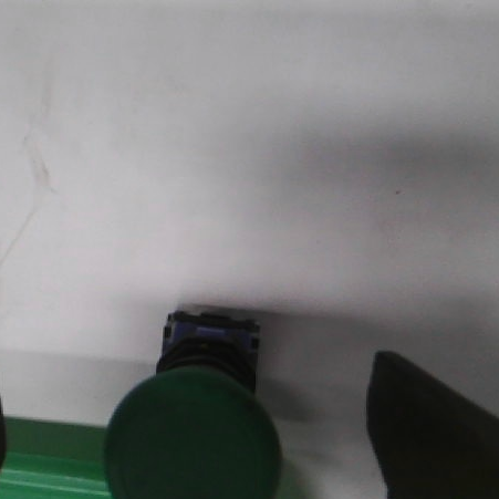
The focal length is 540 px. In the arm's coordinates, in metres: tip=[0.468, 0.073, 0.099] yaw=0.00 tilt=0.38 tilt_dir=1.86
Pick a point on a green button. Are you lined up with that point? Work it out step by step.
Green button: pixel (195, 458)
Spot straight below the gripper: (196, 397)
Offset right in the picture: about -0.001 m
Offset up in the picture: about -0.014 m
Picture right, in the arm's axes = (cos(yaw), sin(yaw)) = (cos(0.00), sin(0.00)) = (1.000, 0.000)
Picture up, in the arm's axes = (-sin(yaw), cos(yaw)) = (0.000, 1.000)
Move = offset right * picture right + offset up * picture up = -0.001 * (1.000, 0.000) + (-0.014) * (0.000, 1.000) = (-0.001, -0.014) m
Goal = tip + move = (0.468, 0.073) + (-0.001, -0.014) = (0.467, 0.059) m
Distance to move = sqrt((-0.001)^2 + (-0.014)^2) = 0.014 m
Lined up (within 0.02 m)? 0.014 < 0.02, so yes
